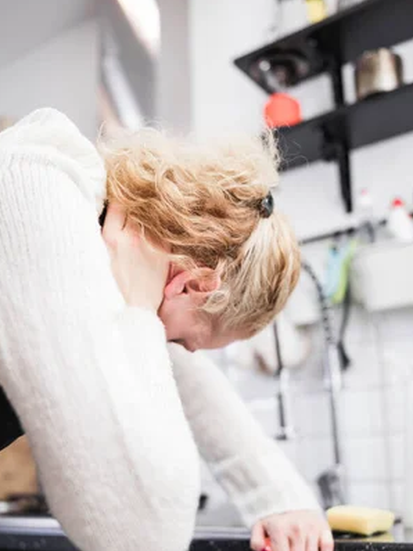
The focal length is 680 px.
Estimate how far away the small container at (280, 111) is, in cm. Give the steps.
Edge pixels: (263, 112), (301, 112)
Actual span ≈ 9.6 cm
Span in pixels = 301 - 263 = 38 px
Distance = focal length · actual span / span in pixels = 680 · 9.6 / 38 = 171.8 cm
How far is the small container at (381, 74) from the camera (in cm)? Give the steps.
Edge pixels: (378, 49), (378, 94)
Actual span ≈ 10.4 cm
Span in pixels = 94 - 49 = 45 px
Distance = focal length · actual span / span in pixels = 680 · 10.4 / 45 = 157.2 cm
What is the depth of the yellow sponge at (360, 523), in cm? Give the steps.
Edge pixels: (326, 517), (393, 524)
Actual span ≈ 9.1 cm
Span in pixels = √((393 - 326)² + (524 - 517)²) = 67 px
Distance = focal length · actual span / span in pixels = 680 · 9.1 / 67 = 92.4 cm
